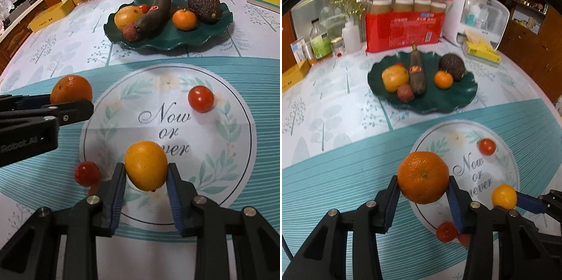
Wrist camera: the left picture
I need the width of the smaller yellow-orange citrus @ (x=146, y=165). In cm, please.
3.0 cm.
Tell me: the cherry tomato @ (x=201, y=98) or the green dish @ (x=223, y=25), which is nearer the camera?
The cherry tomato.
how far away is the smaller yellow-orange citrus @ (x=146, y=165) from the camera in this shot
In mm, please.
108 mm.
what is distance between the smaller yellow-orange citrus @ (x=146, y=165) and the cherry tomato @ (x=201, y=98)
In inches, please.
3.8 in.
